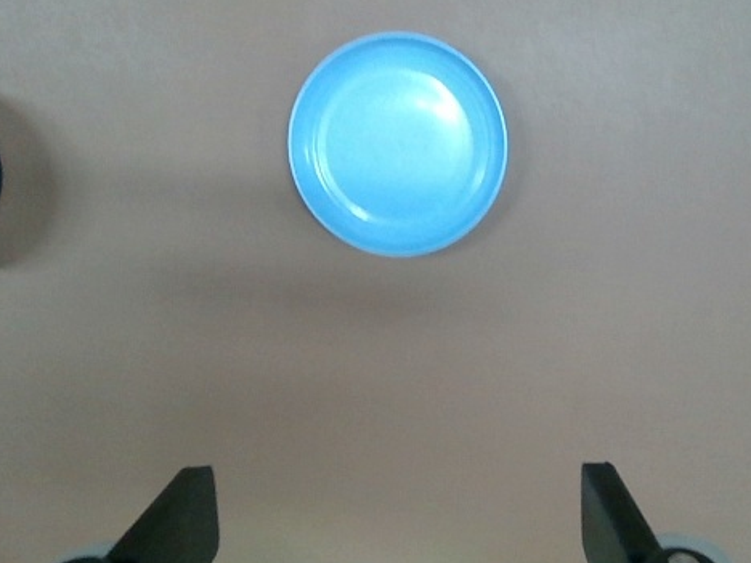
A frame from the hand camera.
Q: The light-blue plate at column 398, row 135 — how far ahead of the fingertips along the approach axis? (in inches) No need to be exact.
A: About 17 in, forward only.
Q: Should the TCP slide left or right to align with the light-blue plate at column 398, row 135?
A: Should be left.
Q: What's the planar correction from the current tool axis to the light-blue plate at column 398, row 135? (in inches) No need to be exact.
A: Go 1 in left and 5 in up.
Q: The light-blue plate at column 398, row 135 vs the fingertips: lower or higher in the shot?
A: In the shot, the light-blue plate at column 398, row 135 appears higher than the fingertips.
